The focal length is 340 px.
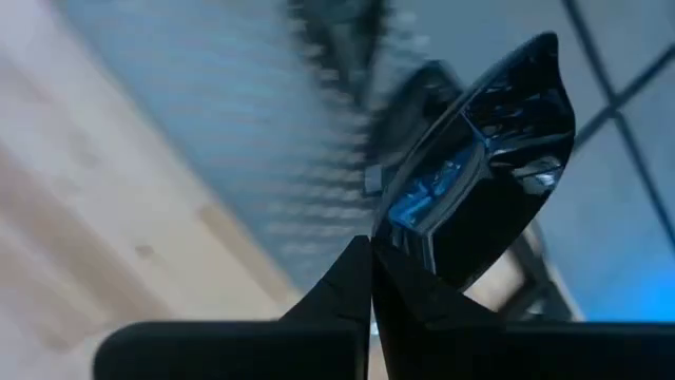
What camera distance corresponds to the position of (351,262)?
8.5 centimetres

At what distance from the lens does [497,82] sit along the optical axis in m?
0.111

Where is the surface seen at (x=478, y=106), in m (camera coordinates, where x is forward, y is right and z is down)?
(0.113, 0.047, -0.029)

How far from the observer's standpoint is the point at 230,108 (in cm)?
31.2

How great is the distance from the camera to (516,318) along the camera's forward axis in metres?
0.428

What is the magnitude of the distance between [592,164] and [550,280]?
1.406m

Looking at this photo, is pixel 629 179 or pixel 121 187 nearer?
pixel 121 187

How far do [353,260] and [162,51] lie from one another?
29.1 cm

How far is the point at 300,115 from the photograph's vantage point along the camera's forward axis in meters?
0.333

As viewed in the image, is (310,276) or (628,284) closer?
(310,276)

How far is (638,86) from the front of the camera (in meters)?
1.622

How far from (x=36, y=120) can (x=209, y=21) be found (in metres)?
0.159

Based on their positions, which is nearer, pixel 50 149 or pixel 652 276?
pixel 50 149

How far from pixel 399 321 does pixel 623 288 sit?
6.969 feet

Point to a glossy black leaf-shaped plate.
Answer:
[480,158]

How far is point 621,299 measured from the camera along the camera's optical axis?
1.640 meters

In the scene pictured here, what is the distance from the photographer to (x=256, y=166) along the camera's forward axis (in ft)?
1.059

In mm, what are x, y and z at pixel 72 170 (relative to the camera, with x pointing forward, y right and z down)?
(276, -216, -19)
